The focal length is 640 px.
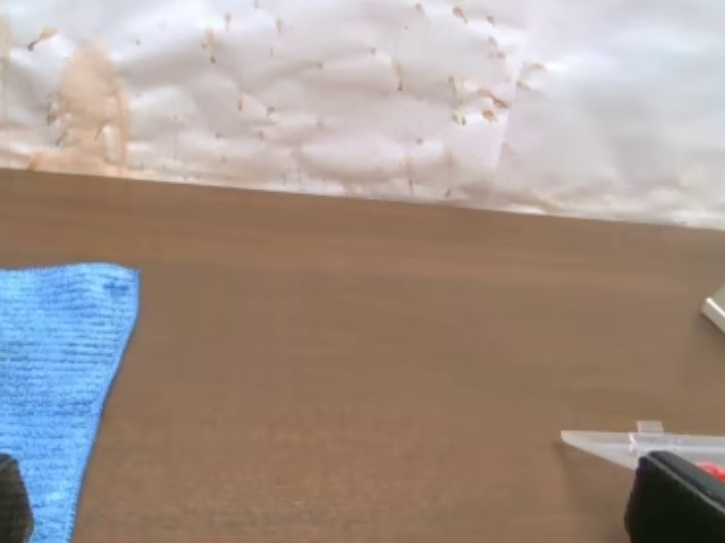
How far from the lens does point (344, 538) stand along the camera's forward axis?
11.64 inches

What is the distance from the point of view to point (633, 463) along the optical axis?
1.212ft

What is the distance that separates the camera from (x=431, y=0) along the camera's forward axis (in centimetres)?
56.8

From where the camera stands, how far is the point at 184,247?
0.497m

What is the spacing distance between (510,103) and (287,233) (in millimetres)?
256

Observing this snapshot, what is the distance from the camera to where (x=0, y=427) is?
0.307 metres

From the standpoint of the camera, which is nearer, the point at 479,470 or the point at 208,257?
the point at 479,470

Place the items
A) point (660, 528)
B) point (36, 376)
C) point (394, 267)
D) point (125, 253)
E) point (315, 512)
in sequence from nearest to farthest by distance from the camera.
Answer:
point (660, 528) → point (315, 512) → point (36, 376) → point (125, 253) → point (394, 267)

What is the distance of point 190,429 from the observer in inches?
13.14

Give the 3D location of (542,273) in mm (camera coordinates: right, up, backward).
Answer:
(154, -1, -566)

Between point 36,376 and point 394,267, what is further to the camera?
point 394,267

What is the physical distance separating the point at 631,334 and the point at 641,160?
0.844 ft

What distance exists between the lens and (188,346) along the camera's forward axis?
392 millimetres

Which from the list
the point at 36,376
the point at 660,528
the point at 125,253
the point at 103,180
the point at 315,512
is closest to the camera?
the point at 660,528

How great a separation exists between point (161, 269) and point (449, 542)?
276 mm

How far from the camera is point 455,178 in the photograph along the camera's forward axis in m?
0.653

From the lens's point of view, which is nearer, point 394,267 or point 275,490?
point 275,490

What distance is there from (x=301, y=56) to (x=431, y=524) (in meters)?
0.417

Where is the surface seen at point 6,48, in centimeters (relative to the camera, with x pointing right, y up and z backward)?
(-30.6, 19.2, -52.4)

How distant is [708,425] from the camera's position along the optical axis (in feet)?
1.382

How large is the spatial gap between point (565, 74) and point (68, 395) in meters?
0.521

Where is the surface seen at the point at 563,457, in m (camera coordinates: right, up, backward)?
(0.112, -0.104, -0.370)

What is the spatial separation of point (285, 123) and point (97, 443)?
0.367m
